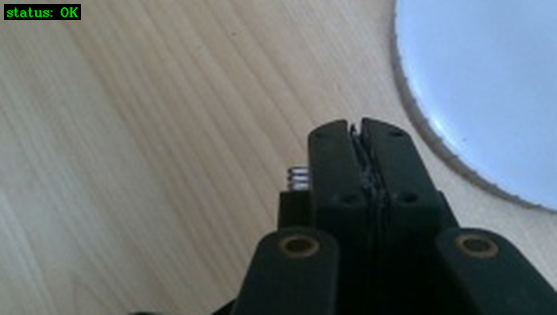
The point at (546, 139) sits 21.1 cm from the camera.
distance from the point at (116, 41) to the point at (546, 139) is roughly 20.5 cm
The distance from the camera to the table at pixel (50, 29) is 25.9 cm.
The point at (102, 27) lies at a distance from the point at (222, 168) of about 9.3 cm.
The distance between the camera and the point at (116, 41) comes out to 25.4 cm.
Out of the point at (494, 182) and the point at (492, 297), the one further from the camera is the point at (494, 182).
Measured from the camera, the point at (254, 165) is 23.9 cm away.
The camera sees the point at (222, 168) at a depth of 24.1 cm.
